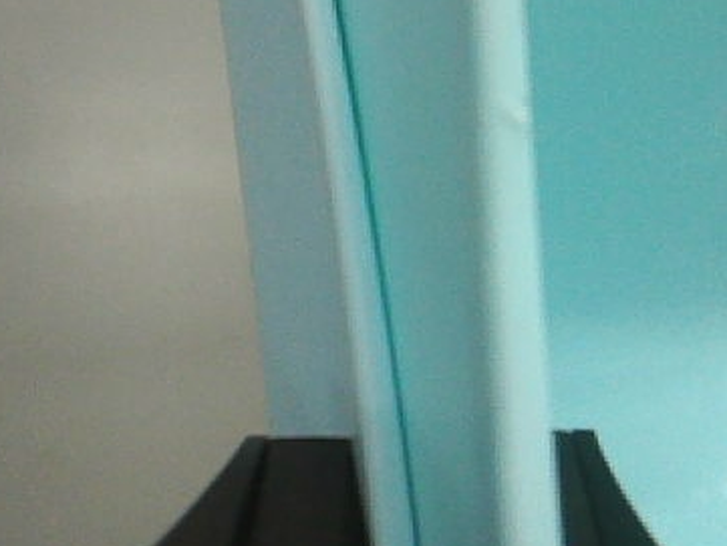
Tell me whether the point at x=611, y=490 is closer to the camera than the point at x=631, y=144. Yes
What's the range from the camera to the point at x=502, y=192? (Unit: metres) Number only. 0.074
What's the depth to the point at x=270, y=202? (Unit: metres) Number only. 0.212
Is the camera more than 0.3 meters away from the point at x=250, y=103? No
